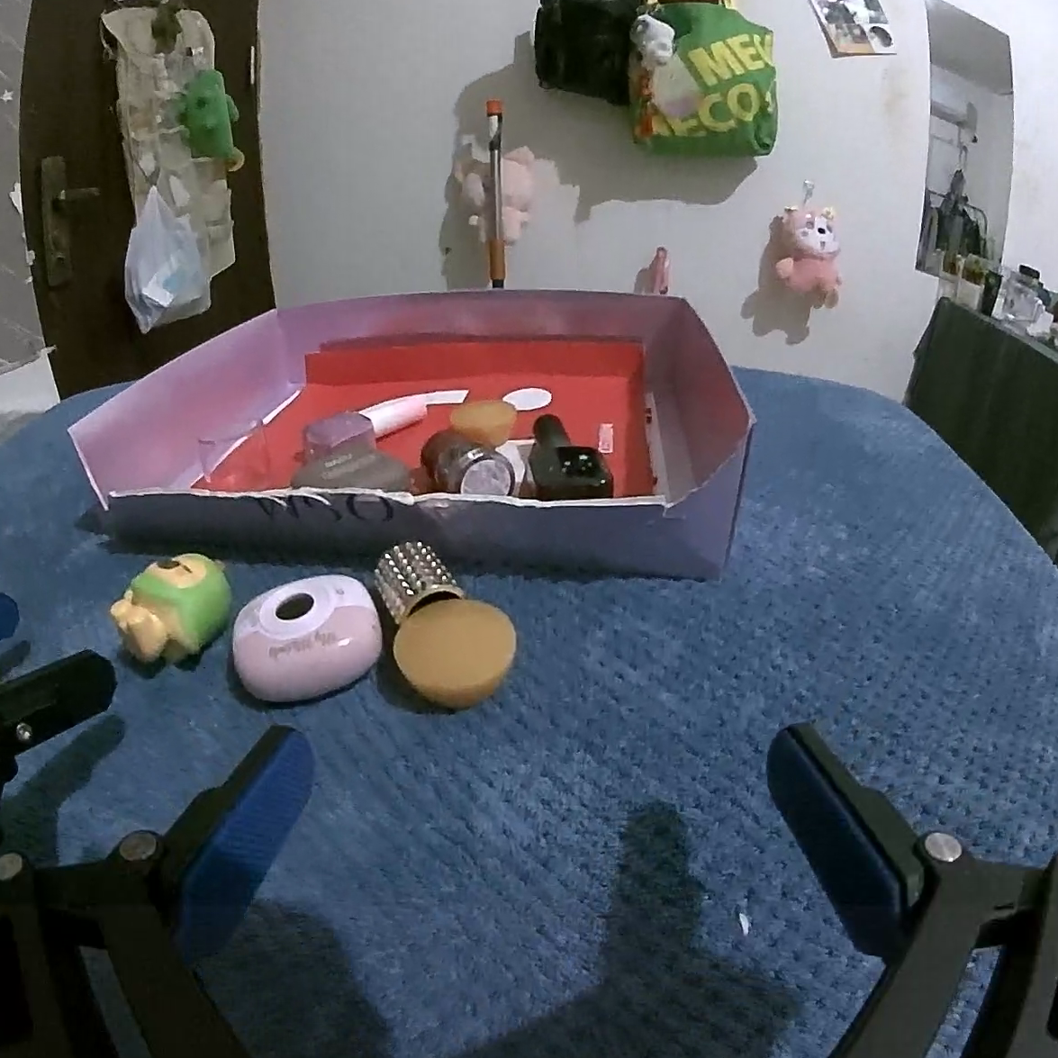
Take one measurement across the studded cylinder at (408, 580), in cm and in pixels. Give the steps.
True size: about 2.4 cm
Edges: (380, 594), (444, 565)
Size in pixels = sqrt((444 - 380)^2 + (594 - 565)^2) = 70 px
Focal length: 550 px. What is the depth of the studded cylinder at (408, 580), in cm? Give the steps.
Depth = focal length * true size / size in pixels = 550 * 2.4 / 70 = 18.9 cm
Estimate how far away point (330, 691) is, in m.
0.168
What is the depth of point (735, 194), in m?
1.030
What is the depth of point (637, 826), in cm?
13.3
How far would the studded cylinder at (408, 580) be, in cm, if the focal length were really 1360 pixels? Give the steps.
Depth = focal length * true size / size in pixels = 1360 * 2.4 / 70 = 46.6 cm
